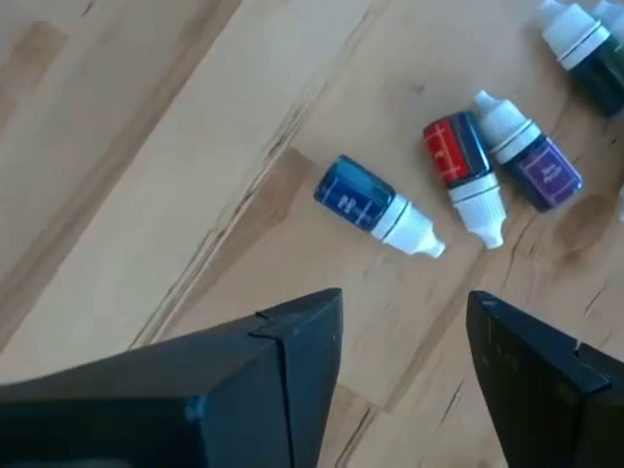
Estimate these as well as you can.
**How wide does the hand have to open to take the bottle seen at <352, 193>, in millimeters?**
Around 16 mm.

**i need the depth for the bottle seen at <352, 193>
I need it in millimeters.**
Around 146 mm.

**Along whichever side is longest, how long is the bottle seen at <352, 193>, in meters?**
Around 0.048 m.

